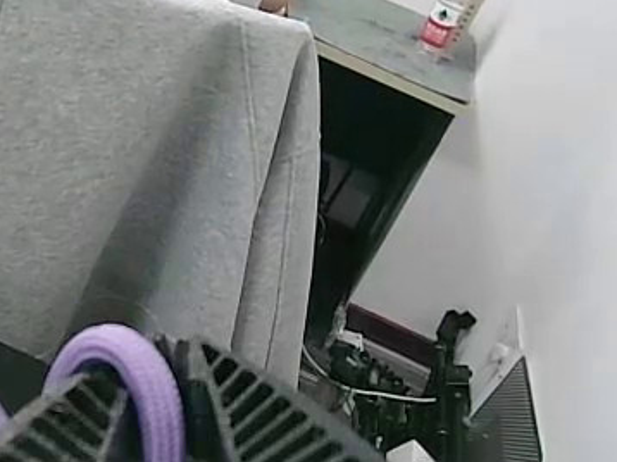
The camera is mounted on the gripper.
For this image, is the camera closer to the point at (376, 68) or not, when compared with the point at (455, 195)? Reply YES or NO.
YES
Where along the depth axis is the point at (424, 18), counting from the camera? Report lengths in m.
1.97 meters
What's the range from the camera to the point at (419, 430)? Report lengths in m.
1.69 meters
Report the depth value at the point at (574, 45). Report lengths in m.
1.75 meters
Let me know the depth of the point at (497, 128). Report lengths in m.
1.85 meters
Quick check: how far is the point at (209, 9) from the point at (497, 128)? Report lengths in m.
1.32 meters
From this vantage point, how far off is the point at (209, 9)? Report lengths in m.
0.63 meters
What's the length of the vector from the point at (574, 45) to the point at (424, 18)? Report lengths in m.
0.38 meters
